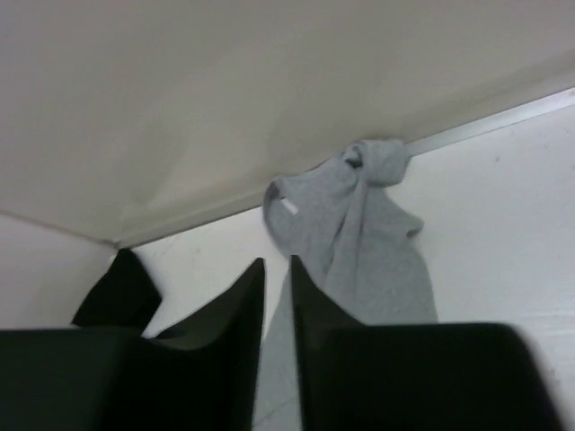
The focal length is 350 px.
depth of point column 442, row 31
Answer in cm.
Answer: approximately 28.7 centimetres
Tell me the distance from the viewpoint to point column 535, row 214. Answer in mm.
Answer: approximately 326 millimetres
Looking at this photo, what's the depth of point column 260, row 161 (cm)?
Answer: approximately 47.1 centimetres
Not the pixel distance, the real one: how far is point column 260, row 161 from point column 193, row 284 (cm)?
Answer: approximately 24.3 centimetres
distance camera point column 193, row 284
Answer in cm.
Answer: approximately 57.7 centimetres
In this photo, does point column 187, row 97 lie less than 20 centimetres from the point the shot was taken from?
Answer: no
